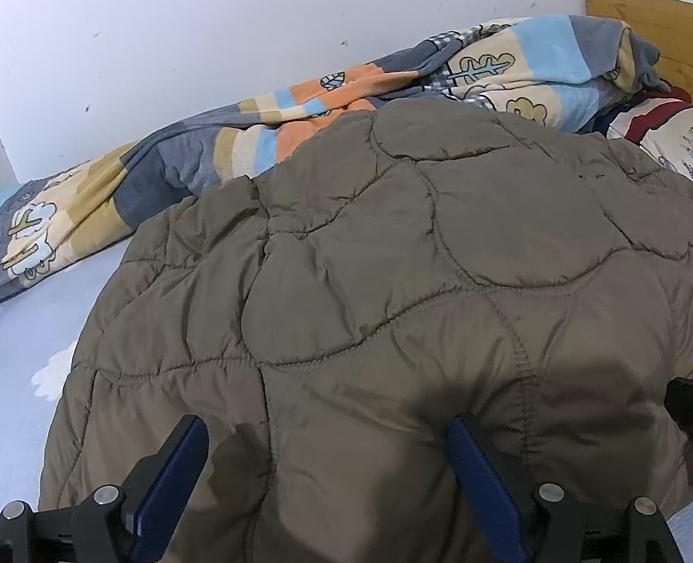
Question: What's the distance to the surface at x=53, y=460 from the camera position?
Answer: ~12.0 centimeters

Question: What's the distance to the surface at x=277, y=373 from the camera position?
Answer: ~13.9 centimeters

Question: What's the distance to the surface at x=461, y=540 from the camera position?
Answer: ~8.4 centimeters

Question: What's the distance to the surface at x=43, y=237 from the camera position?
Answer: ~45.9 centimeters

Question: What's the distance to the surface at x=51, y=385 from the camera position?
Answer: ~26.5 centimeters

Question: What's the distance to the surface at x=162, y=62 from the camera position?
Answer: ~74.3 centimeters

